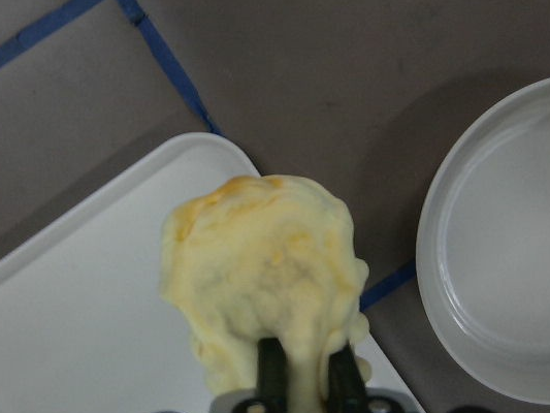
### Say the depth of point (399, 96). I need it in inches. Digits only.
11.2

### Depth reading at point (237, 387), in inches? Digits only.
5.8

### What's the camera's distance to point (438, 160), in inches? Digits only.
11.5

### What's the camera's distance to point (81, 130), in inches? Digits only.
10.7

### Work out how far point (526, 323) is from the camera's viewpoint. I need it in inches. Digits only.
12.1

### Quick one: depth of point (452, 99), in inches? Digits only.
11.3

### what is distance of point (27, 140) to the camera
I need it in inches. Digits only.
10.7

